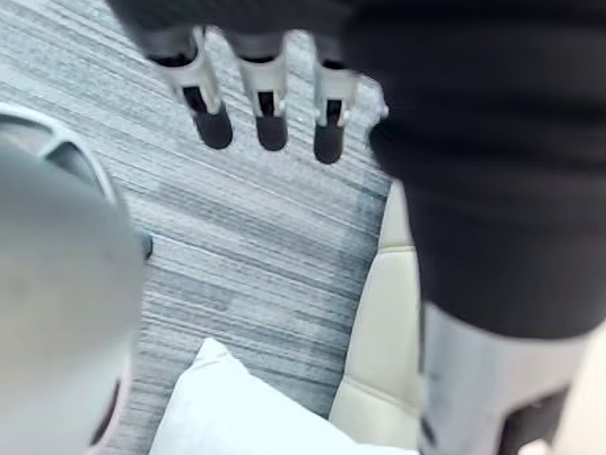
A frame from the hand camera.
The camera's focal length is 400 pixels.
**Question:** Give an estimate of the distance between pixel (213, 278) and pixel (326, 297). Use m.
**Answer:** The distance is about 0.171 meters.

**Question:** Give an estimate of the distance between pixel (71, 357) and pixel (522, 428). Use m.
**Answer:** The distance is about 0.127 meters.

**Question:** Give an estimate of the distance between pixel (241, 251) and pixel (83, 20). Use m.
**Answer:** The distance is about 0.352 meters.

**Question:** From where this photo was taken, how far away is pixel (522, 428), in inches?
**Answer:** Around 2.8 inches.

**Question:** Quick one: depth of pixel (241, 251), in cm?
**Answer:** Roughly 55.8 centimeters.

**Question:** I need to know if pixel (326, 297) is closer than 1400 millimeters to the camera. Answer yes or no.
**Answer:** yes

